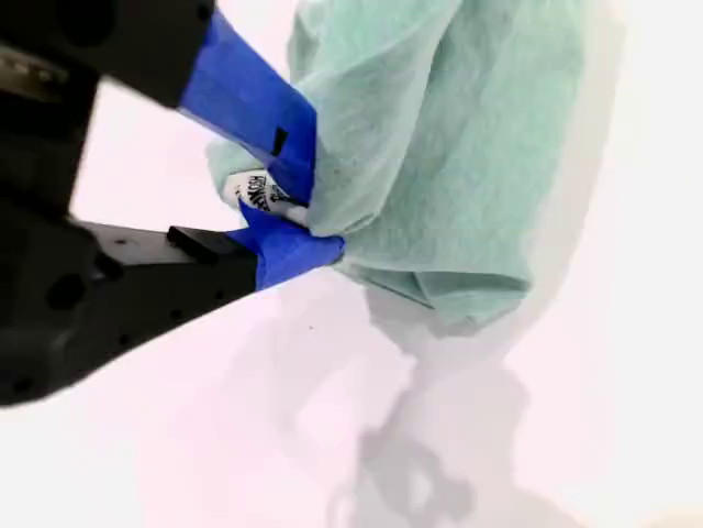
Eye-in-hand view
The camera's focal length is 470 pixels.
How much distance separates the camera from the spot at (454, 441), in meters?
0.160 meters or so.
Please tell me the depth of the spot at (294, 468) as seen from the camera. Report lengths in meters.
Depth: 0.197 meters.
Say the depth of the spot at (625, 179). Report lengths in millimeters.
Depth: 145 millimeters.
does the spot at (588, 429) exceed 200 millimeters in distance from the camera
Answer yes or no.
No.
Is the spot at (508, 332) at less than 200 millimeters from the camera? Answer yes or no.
Yes.
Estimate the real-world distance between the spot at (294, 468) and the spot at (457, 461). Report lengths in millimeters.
My estimate is 75 millimeters.
